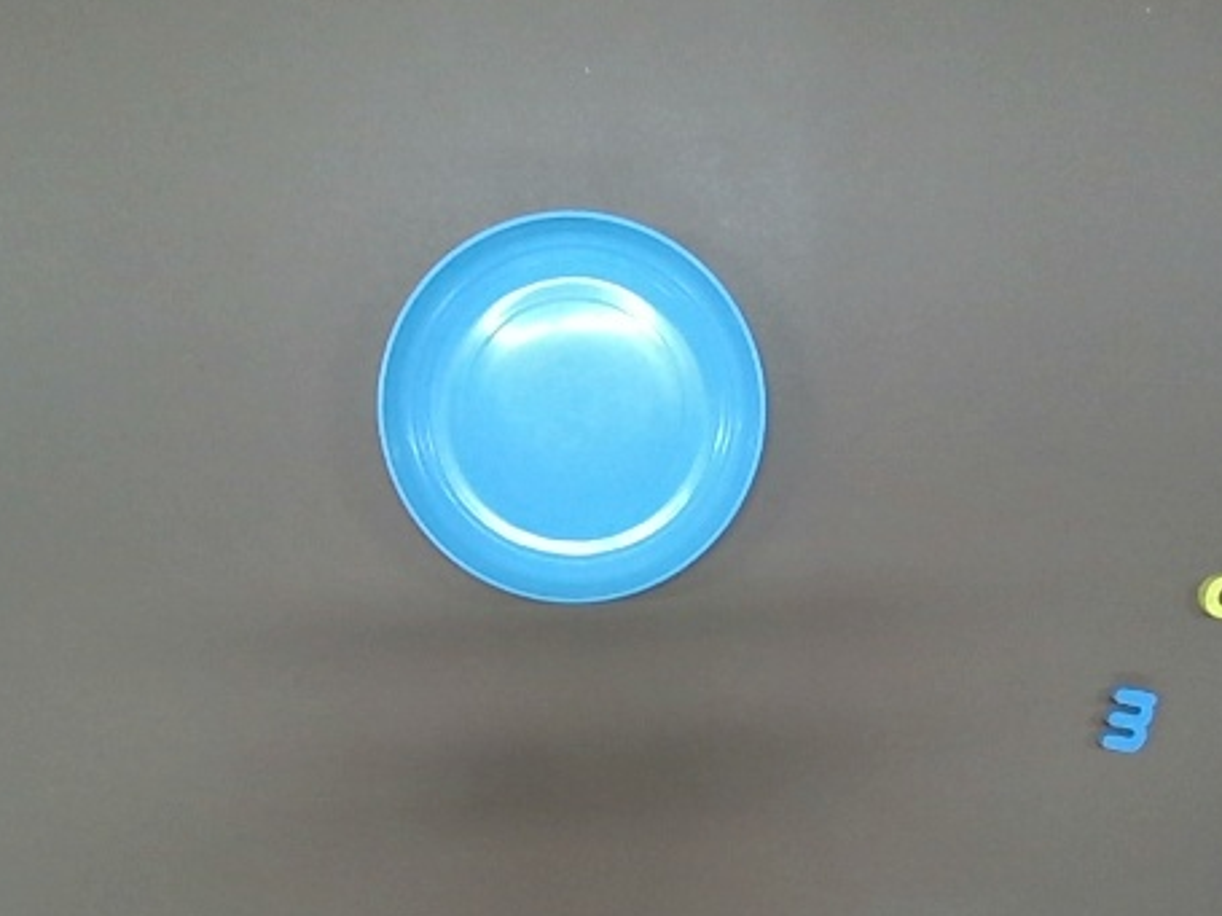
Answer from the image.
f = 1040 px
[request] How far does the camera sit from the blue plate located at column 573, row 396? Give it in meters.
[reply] 0.546 m
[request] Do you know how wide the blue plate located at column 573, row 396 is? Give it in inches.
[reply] 7.7 in
